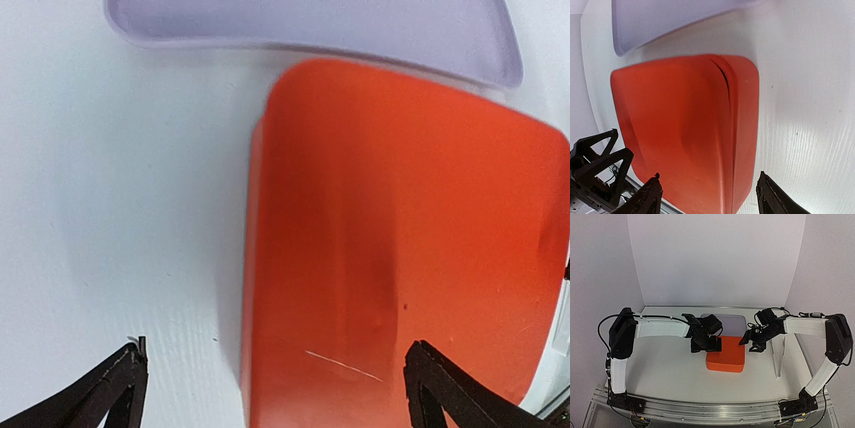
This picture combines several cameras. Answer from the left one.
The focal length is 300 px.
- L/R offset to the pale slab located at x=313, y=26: Right 2.1cm
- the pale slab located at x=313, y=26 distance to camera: 15.3cm
